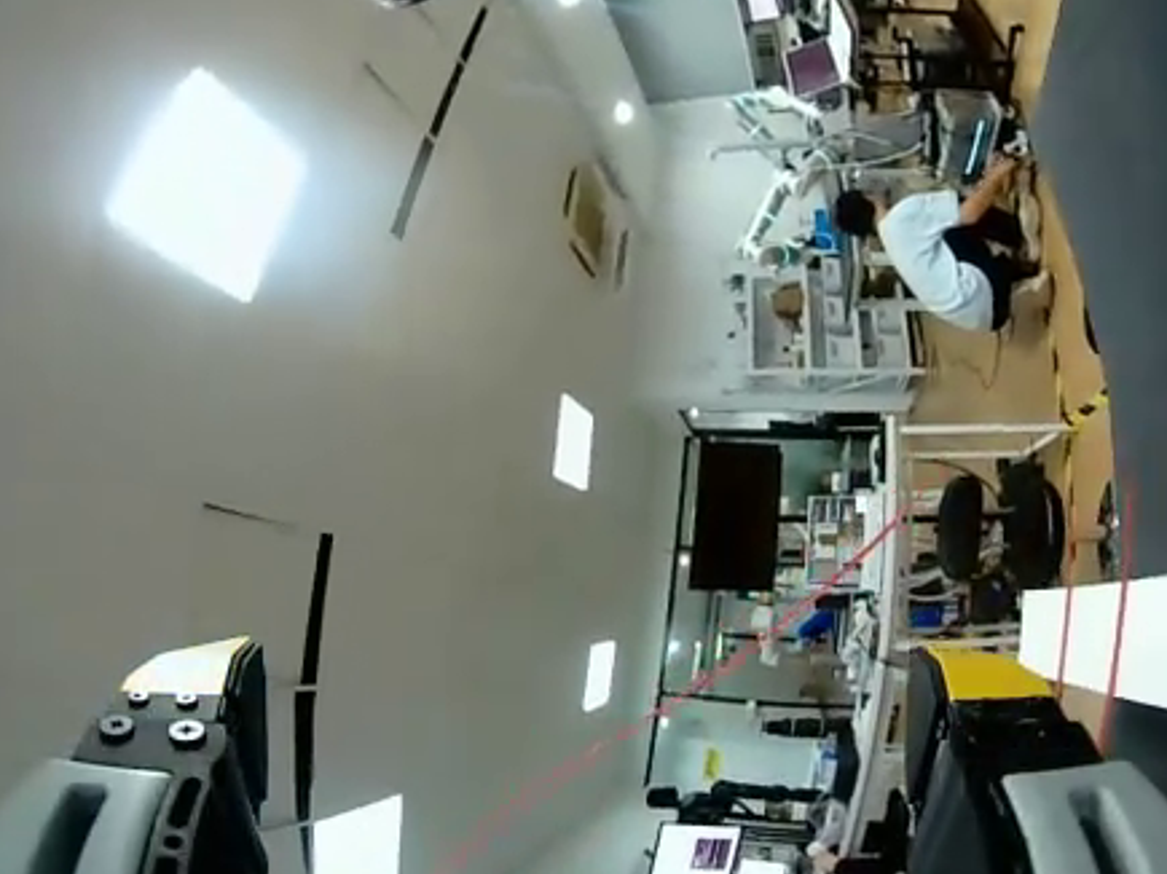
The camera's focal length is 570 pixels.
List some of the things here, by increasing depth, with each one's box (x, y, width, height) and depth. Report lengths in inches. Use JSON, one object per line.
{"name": "black office chair", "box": [936, 458, 132, 167], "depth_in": 54.0}
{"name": "computer monitor", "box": [783, 38, 62, 61], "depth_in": 74.6}
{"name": "white shelf", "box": [808, 488, 80, 113], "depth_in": 77.4}
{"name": "white shelf", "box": [740, 255, 180, 136], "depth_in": 171.2}

